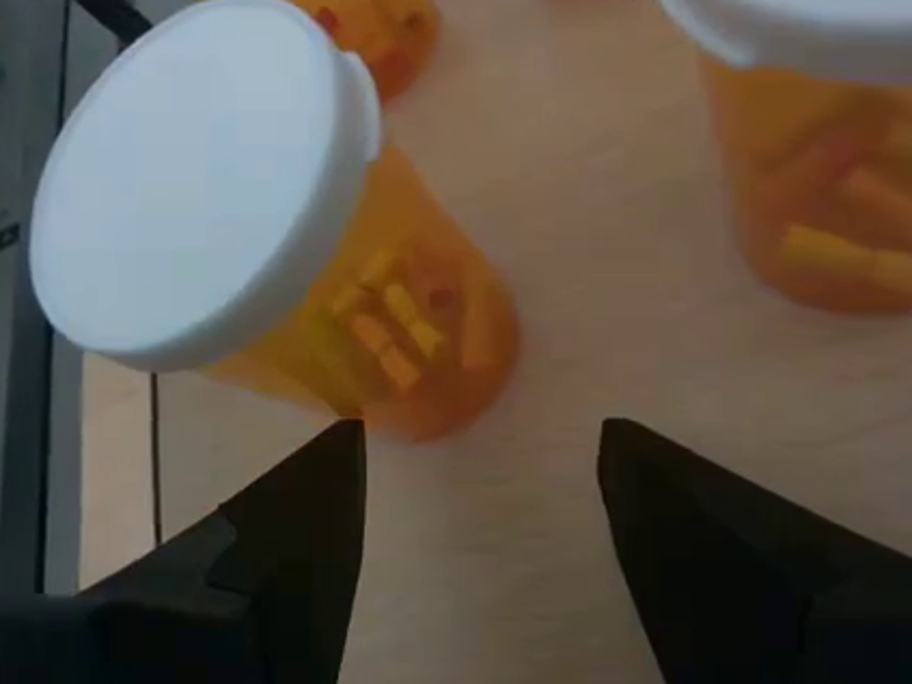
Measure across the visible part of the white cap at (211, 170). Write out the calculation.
Physical size ≈ 4.1 cm
Edges: (89, 350), (313, 22)
Size in pixels = √((313 - 89)² + (350 - 22)²) = 397 px
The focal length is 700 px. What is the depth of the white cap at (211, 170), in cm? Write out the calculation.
Distance from the camera = focal length × physical size / size in pixels = 700 × 4.1 / 397 = 7.2 cm
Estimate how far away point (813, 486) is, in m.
0.09
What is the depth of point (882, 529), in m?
0.09
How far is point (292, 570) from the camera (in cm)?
6.8
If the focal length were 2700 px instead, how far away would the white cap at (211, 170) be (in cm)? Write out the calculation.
Distance from the camera = focal length × physical size / size in pixels = 2700 × 4.1 / 397 = 27.9 cm
